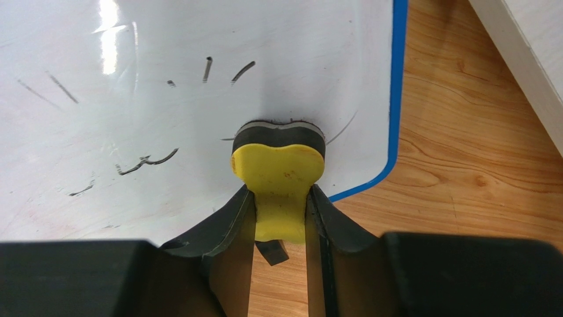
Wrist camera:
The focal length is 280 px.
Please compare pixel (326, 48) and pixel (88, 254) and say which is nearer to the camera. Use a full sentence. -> Of pixel (88, 254) and pixel (326, 48), the one nearer the lens is pixel (88, 254).
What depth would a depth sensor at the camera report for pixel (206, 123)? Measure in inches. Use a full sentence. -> Pixel (206, 123) is at a depth of 5 inches.
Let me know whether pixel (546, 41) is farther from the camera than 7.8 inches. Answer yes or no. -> No.
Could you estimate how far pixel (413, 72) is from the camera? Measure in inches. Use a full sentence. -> The camera is separated from pixel (413, 72) by 8 inches.
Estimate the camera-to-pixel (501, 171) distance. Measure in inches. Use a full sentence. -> In camera coordinates, pixel (501, 171) has a depth of 8 inches.
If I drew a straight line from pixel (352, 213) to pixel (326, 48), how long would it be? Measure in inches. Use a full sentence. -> The estimated distance from pixel (326, 48) to pixel (352, 213) is 5 inches.
